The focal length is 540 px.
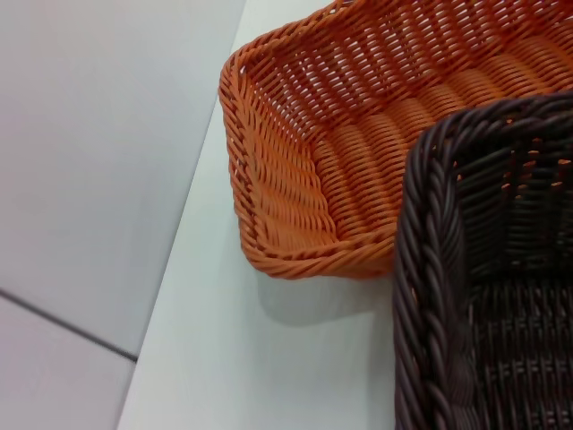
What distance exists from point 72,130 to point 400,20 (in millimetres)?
243

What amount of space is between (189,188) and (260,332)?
0.542 ft

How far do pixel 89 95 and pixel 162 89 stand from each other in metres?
0.082

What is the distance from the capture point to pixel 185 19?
483mm

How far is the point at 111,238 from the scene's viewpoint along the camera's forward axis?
39.9 cm

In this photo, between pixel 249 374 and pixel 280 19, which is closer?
pixel 249 374

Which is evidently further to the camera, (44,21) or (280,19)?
(280,19)

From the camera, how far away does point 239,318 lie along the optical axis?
0.393 m

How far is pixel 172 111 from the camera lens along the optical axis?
46.6 centimetres

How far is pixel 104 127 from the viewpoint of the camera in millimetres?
395

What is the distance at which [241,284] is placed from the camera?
40.8cm

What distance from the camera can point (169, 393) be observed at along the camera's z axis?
0.390 m

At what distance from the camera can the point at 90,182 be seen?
38.3 cm

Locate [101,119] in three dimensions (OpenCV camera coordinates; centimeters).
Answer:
(-12.8, -7.0, 39.3)

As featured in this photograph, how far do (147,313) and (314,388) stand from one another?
16.0cm

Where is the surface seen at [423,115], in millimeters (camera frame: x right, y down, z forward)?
(103, -74, 397)
